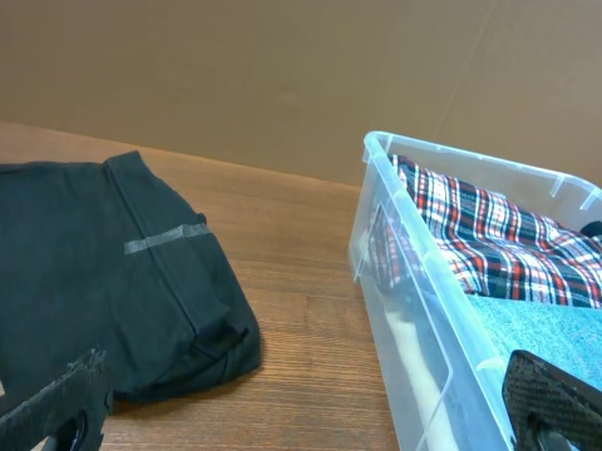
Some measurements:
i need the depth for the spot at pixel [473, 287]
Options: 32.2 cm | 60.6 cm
32.2 cm

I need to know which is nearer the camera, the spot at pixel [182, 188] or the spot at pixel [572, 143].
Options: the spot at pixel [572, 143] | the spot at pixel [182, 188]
the spot at pixel [182, 188]

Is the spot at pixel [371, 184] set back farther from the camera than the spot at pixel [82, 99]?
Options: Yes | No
No

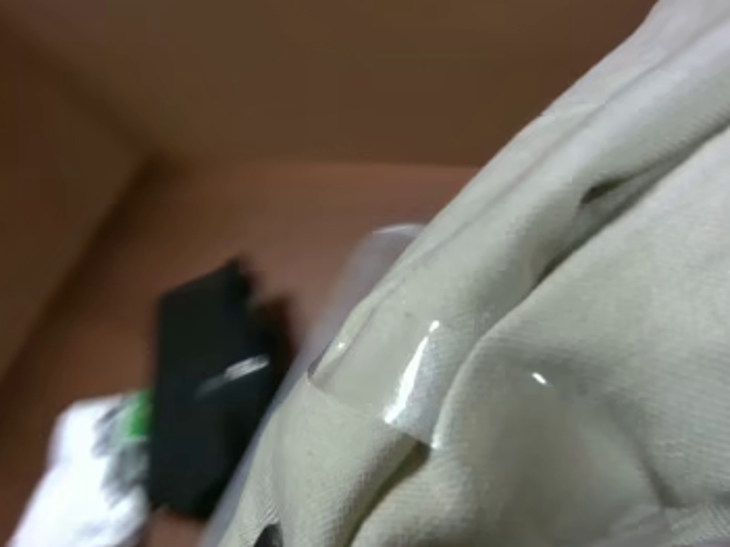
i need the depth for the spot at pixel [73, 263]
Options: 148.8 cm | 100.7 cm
100.7 cm

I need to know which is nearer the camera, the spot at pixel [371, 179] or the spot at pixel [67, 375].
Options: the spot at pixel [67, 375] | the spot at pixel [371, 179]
the spot at pixel [371, 179]

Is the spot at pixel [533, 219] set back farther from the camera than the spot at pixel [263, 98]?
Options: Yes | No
No

